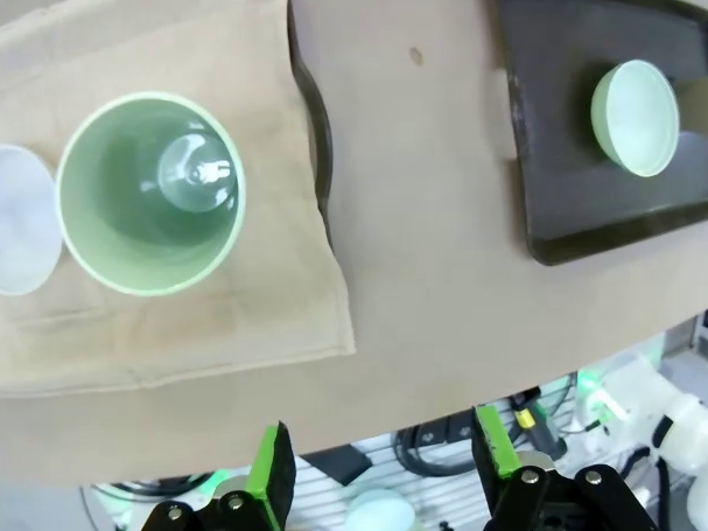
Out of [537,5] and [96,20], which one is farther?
[537,5]

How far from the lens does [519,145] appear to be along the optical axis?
381mm

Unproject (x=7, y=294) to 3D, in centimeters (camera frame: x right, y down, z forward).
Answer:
(-29.0, 2.2, 26.9)

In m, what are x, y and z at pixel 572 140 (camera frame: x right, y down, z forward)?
(0.226, -0.131, 0.387)

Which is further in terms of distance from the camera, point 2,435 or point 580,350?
point 580,350

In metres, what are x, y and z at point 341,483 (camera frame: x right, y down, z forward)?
(-0.020, 0.335, 0.593)

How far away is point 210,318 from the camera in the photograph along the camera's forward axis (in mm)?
333

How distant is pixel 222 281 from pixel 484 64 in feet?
1.01

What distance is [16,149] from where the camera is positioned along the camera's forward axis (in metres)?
0.24

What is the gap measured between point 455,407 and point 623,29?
48.4 centimetres

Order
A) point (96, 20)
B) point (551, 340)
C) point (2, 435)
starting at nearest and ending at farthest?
point (96, 20), point (2, 435), point (551, 340)

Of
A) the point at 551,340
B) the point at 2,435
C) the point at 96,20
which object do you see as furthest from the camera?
the point at 551,340

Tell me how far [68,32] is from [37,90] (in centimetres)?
5.0

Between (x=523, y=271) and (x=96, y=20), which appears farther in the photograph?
(x=523, y=271)

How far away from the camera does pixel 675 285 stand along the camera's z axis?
0.57m

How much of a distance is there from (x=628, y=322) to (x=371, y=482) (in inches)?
18.60

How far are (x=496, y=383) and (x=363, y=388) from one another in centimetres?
17.5

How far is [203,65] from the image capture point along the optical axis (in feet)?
0.90

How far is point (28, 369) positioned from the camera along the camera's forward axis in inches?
11.57

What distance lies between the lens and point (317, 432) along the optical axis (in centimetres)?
42.0

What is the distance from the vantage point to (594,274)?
487mm

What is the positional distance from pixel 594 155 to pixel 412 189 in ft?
0.70

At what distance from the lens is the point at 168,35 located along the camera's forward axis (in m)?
0.26
